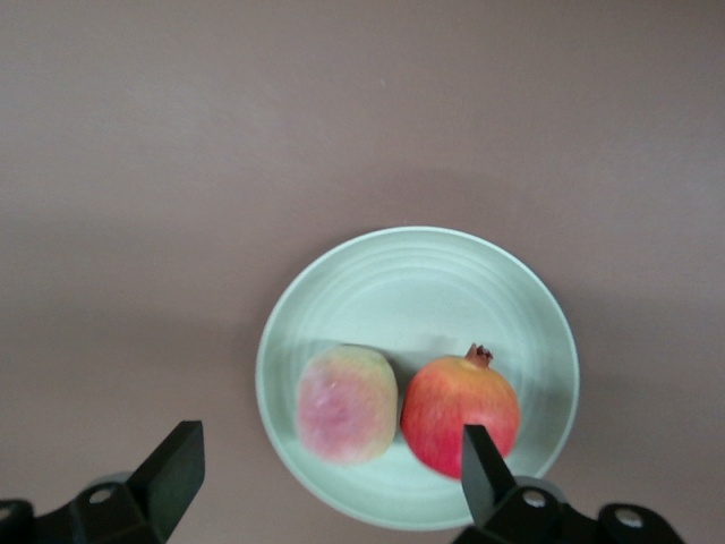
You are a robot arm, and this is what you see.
[INFO] the pale green plate located at [418, 272] distance from the red-yellow pomegranate-like fruit located at [459, 413]: 10.0 cm.
[INFO] the pink blush_width: 4.8 cm.
[INFO] the red-yellow pomegranate-like fruit depth value: 26.6 cm.
[INFO] estimated depth of the pink blush: 27.6 cm.
